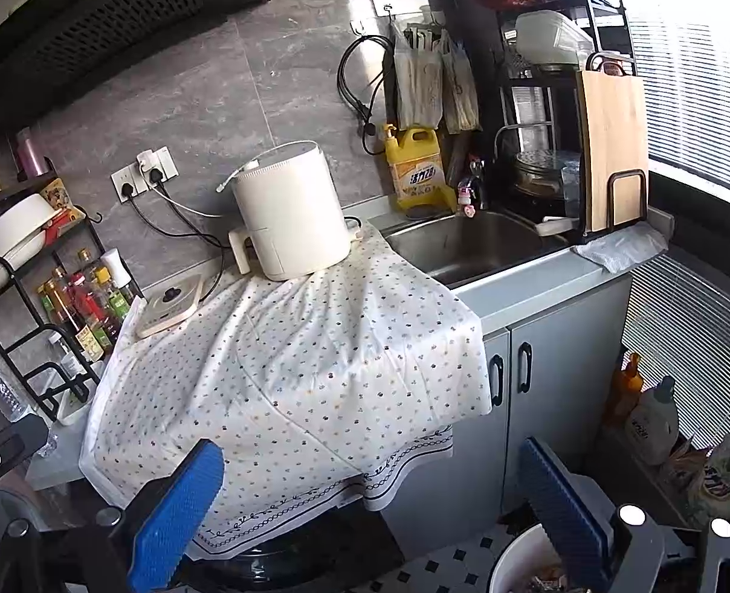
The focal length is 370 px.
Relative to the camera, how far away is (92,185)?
2.502 ft

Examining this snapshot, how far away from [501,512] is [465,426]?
55.2 cm

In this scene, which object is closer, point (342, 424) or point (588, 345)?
point (342, 424)

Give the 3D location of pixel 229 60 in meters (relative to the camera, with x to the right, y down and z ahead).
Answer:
(-0.333, -0.596, 0.745)

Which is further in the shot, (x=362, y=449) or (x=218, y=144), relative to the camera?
(x=218, y=144)

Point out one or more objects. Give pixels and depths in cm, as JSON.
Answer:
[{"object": "sink", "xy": [477, 249], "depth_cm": 92.3}]

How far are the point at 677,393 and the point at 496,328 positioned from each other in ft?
1.984

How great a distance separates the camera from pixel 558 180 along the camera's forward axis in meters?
0.676

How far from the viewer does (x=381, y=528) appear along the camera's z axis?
0.784 meters

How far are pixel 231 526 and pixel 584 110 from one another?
37.83 inches

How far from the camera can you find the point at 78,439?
515mm

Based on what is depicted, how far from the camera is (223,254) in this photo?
37.77 inches

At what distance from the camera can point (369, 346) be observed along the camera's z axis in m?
0.530

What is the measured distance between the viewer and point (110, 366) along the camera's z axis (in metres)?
0.653

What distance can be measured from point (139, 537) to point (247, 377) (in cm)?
51.1

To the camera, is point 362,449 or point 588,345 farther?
point 588,345

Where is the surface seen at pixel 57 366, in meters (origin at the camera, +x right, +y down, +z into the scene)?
(-0.578, 0.113, 0.511)

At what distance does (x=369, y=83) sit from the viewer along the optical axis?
86.0 cm
